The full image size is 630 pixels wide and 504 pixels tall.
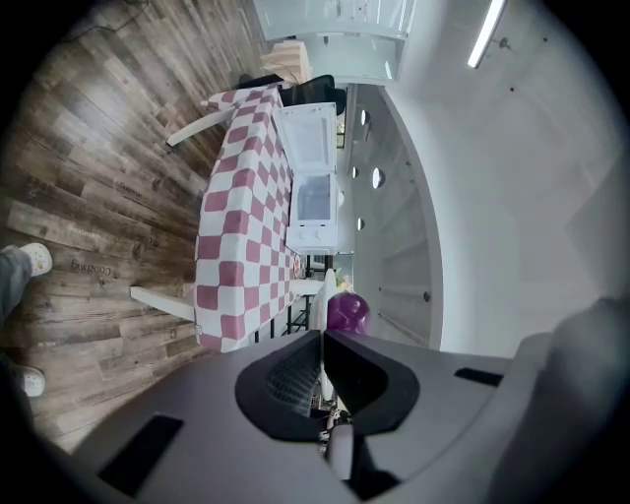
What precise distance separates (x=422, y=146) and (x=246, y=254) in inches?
99.29

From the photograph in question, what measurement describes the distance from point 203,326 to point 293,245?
47.7 centimetres

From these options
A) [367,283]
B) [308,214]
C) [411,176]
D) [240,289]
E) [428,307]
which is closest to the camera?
[240,289]

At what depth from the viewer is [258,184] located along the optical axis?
42.9cm

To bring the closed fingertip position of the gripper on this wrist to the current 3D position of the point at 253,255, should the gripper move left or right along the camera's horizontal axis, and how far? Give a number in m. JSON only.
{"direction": "left", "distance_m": 0.197}

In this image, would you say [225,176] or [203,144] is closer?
[225,176]

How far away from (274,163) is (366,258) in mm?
5410

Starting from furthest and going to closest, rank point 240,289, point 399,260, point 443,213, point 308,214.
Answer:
point 399,260 > point 443,213 > point 308,214 > point 240,289

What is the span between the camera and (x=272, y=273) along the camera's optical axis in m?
0.568

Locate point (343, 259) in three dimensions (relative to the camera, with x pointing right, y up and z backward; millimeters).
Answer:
(1102, -182, -6168)

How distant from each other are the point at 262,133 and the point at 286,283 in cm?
66.5

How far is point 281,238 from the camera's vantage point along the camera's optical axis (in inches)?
26.05

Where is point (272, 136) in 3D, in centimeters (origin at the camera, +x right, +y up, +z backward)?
(-17.9, 47.7, -48.7)

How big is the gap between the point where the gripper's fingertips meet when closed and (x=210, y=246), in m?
0.394

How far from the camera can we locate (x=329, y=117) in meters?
0.450

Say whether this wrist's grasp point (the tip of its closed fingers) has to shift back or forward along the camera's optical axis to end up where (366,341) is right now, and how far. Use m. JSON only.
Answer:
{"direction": "back", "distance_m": 0.028}

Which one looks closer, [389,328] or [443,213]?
[443,213]

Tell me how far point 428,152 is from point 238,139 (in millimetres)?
2340

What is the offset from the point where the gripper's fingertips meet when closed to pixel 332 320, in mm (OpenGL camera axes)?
(4, 2, 0)

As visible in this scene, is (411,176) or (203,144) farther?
(411,176)

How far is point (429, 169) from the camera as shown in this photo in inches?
56.69

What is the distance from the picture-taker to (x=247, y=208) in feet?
1.248

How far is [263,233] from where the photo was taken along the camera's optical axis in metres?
0.486

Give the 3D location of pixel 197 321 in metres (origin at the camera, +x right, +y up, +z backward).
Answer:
(-0.340, -0.189, -0.333)

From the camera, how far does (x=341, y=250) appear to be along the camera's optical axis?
6.088 m

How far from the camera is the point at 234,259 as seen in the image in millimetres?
345

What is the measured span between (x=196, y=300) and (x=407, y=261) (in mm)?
4434
